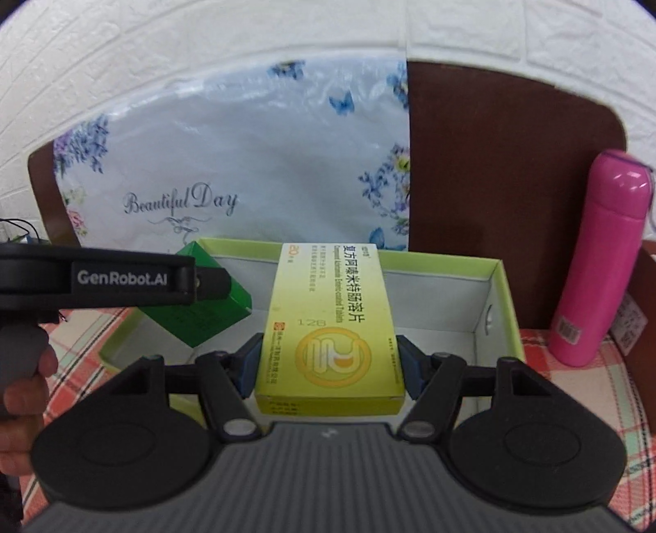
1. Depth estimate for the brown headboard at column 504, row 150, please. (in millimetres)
That's 201 mm.
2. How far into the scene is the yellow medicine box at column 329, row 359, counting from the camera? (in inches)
Close to 4.8 in.
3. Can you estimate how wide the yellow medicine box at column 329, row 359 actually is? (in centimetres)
Just about 5.8 cm.
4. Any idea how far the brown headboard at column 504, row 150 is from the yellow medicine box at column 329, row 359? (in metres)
Somewhere around 0.207 m.
